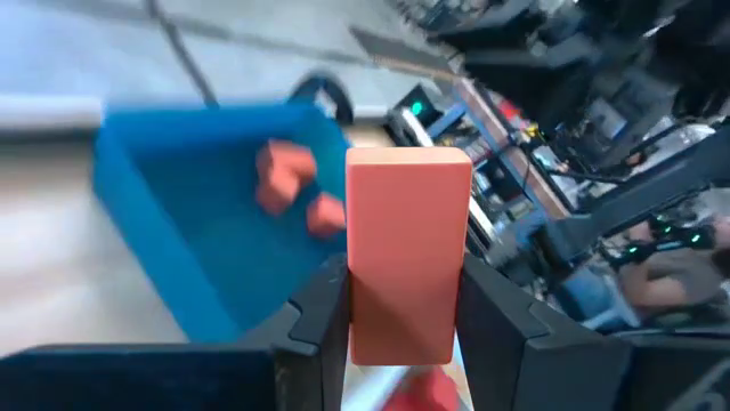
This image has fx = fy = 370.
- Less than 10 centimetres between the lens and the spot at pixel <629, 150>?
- no
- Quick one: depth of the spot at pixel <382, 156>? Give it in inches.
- around 4 inches
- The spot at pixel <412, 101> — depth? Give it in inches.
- around 91 inches
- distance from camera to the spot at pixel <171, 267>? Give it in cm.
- around 24 centimetres
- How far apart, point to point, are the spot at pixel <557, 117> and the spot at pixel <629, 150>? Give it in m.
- around 0.05 metres
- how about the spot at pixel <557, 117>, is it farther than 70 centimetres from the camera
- no
